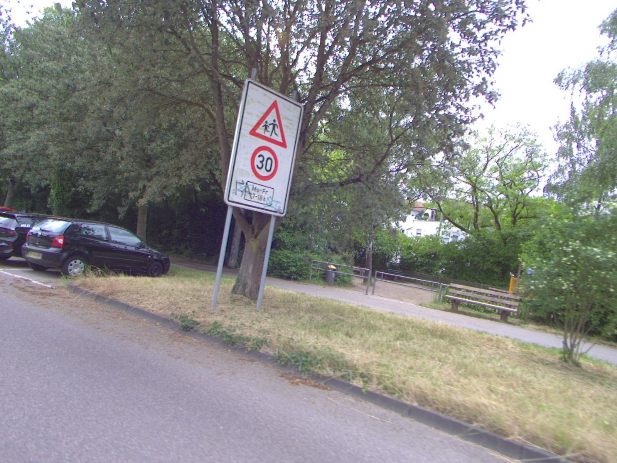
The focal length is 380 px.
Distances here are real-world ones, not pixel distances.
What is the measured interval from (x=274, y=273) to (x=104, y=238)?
7.63m

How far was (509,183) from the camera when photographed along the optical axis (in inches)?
1135

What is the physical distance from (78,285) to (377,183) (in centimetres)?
623

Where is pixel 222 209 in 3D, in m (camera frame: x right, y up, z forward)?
(-4.48, 1.11, 19.96)

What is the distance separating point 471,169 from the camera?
8.31 m

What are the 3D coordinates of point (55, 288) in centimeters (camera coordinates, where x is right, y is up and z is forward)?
(-534, -116, 810)

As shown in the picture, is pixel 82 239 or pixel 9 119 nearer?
pixel 82 239

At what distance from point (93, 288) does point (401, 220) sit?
6804 mm

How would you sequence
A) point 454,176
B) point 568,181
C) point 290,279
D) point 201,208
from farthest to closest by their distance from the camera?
point 568,181 > point 201,208 > point 290,279 > point 454,176

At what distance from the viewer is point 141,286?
315 inches

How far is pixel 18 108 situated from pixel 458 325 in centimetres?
1871

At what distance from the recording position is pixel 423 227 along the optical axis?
53908 millimetres

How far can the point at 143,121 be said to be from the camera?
7.56m

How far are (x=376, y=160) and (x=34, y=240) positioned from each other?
8.33 m

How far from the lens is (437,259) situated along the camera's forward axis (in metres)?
35.0

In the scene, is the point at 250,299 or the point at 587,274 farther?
the point at 250,299

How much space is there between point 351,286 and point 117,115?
1379 centimetres

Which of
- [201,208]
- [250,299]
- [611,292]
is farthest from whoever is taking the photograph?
[201,208]

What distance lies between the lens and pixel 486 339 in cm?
789

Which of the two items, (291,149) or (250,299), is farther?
(250,299)

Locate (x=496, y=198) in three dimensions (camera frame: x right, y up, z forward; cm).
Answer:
(1384, 234, 2784)

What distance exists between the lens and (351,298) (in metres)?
12.7

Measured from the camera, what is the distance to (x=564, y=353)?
7499 millimetres
